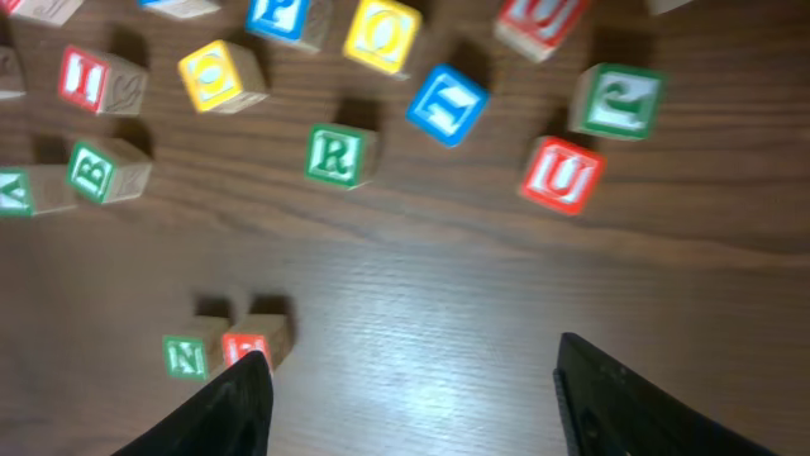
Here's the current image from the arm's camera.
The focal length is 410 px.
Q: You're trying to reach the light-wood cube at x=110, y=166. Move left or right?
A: left
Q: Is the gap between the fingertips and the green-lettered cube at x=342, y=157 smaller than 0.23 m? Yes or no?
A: yes
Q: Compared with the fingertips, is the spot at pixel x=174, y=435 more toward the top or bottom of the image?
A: bottom
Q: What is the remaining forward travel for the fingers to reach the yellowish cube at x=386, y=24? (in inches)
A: around 5.9 in
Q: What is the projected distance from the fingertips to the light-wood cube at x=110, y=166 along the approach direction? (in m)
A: around 0.166 m
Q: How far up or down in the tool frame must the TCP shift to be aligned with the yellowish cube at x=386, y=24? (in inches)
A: up 3.1 in
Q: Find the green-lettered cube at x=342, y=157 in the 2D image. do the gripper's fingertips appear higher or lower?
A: lower
